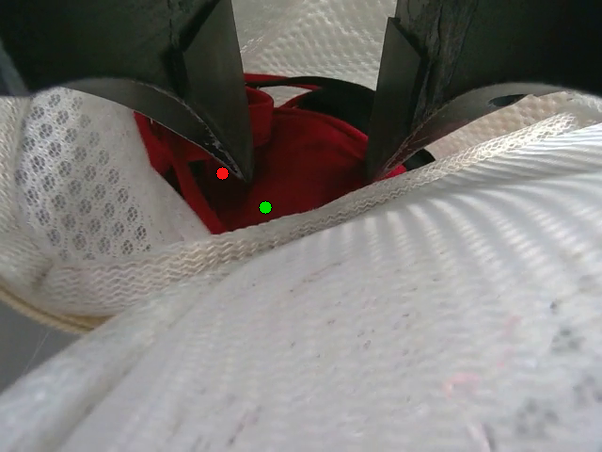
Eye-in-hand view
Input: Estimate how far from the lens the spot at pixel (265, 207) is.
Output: About 0.15 metres.
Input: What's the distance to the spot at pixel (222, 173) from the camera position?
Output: About 0.16 metres.
